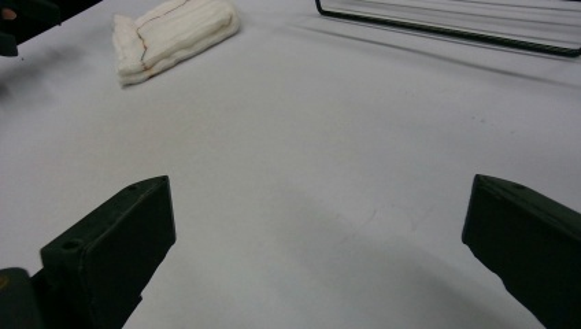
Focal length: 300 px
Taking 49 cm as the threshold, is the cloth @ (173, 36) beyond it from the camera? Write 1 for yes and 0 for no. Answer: 0
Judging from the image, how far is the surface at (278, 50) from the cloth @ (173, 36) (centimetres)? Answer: 11.3 cm
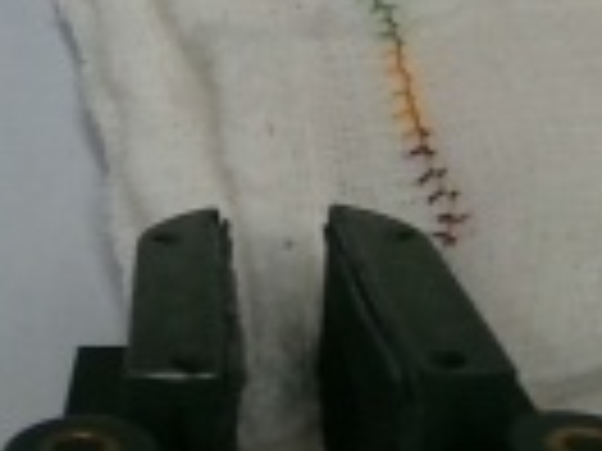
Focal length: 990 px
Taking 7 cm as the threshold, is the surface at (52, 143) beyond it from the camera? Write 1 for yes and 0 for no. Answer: 1
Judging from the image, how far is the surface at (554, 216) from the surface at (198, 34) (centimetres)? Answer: 4.8 cm
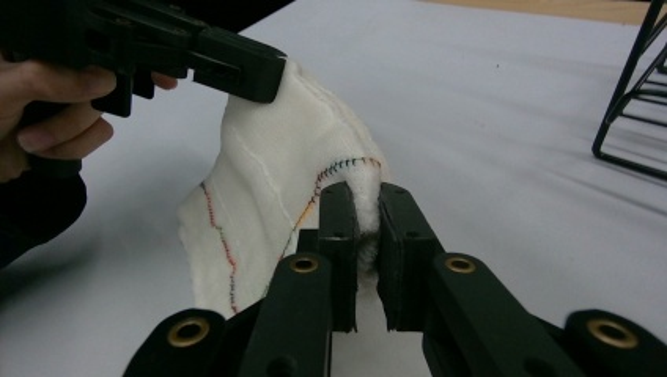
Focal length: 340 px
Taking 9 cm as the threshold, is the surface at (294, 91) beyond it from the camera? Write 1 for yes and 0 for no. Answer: 1
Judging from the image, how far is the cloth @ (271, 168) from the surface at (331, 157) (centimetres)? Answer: 4.9 cm
